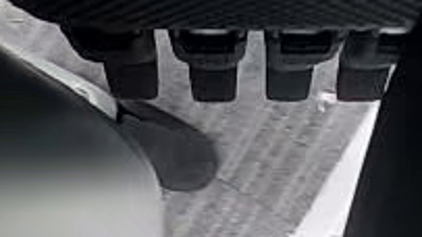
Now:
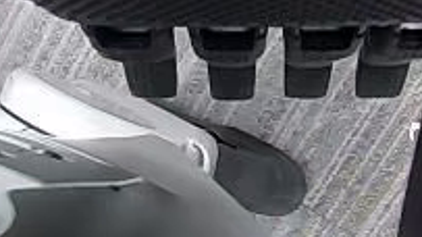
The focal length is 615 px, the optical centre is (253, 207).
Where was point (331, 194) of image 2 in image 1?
[246, 167]
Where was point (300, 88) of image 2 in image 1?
on the gripper
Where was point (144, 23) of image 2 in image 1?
on the gripper
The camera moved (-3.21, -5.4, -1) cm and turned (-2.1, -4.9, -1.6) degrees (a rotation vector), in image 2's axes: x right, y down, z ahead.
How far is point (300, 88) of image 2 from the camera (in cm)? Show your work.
In image 1: it moves with the camera, so can't triangulate
Depth by eye ≈ 13.5 cm
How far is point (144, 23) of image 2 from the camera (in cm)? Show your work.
In image 1: it moves with the camera, so can't triangulate
Depth by eye ≈ 8.8 cm
